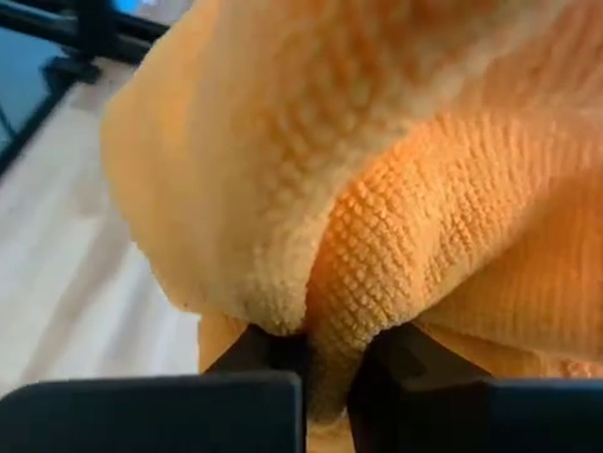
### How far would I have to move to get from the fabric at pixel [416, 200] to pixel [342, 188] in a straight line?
About 0.016 meters

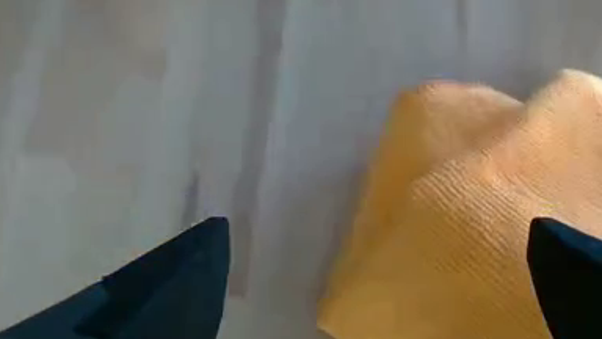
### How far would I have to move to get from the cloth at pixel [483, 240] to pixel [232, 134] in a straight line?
About 0.107 meters

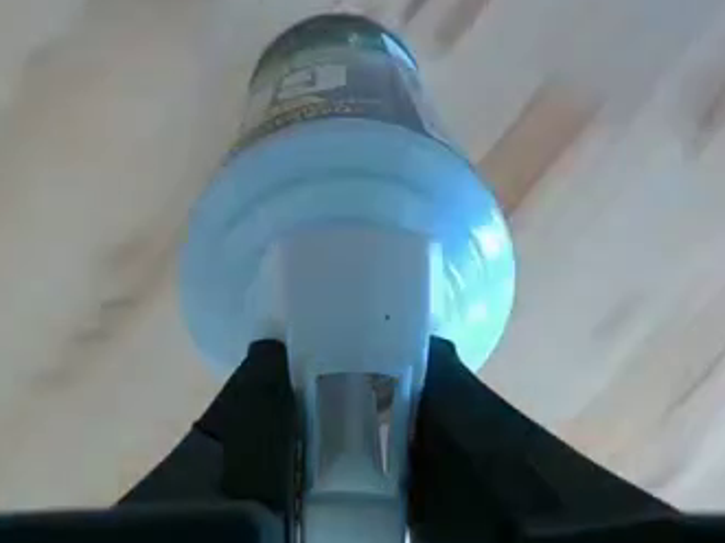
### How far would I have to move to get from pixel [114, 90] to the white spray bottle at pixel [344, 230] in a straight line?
About 0.222 meters

